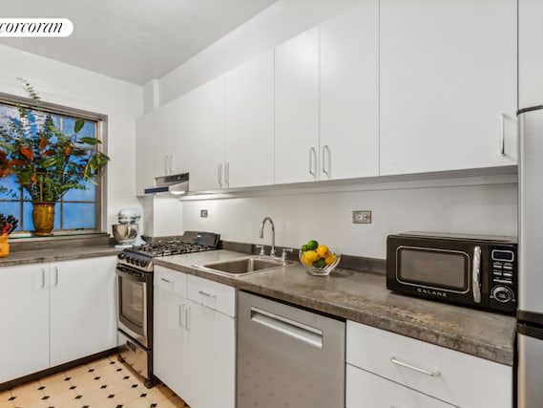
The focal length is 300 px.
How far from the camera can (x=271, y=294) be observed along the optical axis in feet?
4.54

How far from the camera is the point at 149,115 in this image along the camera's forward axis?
3.00m

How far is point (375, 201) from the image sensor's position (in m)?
1.71

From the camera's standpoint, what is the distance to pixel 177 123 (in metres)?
2.59

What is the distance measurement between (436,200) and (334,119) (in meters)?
0.64

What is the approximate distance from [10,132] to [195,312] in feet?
7.71

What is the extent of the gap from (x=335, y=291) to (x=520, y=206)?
742 mm

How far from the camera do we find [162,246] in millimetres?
2652

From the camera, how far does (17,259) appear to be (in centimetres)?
218

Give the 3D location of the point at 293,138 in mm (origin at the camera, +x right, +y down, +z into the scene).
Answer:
(123, -365, 1684)

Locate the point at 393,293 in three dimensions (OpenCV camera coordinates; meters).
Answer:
(0.52, 0.38, 1.29)

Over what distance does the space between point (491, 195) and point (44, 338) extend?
9.92 feet

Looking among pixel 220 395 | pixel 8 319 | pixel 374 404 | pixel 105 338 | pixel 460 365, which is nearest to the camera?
pixel 460 365

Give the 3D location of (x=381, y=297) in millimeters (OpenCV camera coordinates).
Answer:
(447, 380, 1229)

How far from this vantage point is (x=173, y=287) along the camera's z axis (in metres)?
2.01

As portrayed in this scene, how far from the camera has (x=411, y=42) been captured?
1.24 metres

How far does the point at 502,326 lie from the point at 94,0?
2.75 metres

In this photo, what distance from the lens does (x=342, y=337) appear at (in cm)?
113

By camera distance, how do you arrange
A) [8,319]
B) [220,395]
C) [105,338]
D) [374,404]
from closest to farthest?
[374,404]
[220,395]
[8,319]
[105,338]

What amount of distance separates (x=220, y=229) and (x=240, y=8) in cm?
172

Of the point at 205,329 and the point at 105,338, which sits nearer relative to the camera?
the point at 205,329

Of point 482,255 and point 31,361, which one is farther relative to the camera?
point 31,361

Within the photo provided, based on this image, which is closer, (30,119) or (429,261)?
(429,261)
